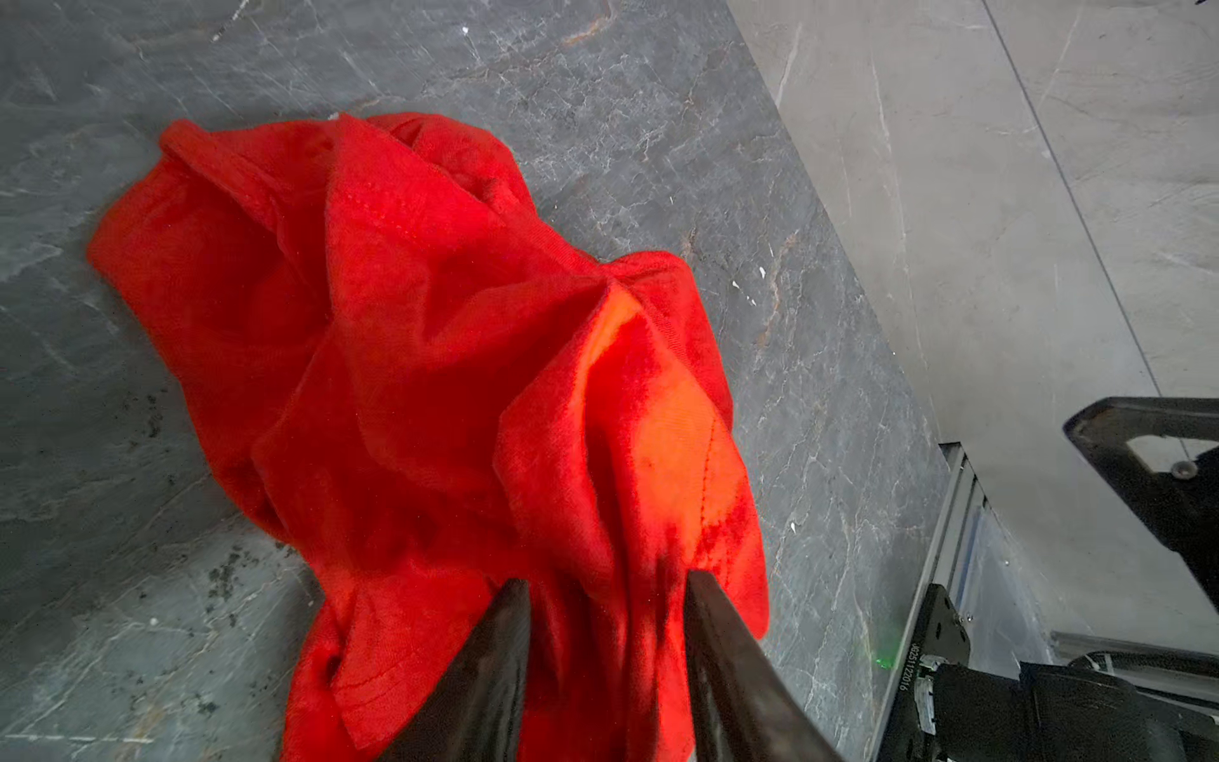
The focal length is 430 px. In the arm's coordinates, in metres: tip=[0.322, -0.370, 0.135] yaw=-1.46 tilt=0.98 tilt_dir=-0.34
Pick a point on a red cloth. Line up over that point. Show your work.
Red cloth: at (459, 390)
Where the gripper would land: (605, 609)
Gap right in the image ≈ -0.032 m
Gap up in the image ≈ 0.048 m
Image right, in the arm's axes = (cos(yaw), sin(yaw)) = (cos(-1.46), sin(-1.46)) = (0.111, -0.994)
Image up, in the arm's axes = (-sin(yaw), cos(yaw)) = (0.994, 0.111)
Move = gap right × image right + gap up × image up = -0.032 × (0.111, -0.994) + 0.048 × (0.994, 0.111) = (0.044, 0.037) m
Target = tip + move = (0.322, -0.370) + (0.044, 0.037) = (0.366, -0.333) m
Distance to move = √(0.044² + 0.037²) = 0.057 m
Lined up to begin with (within 0.02 m)? 0.057 ≥ 0.02, so no
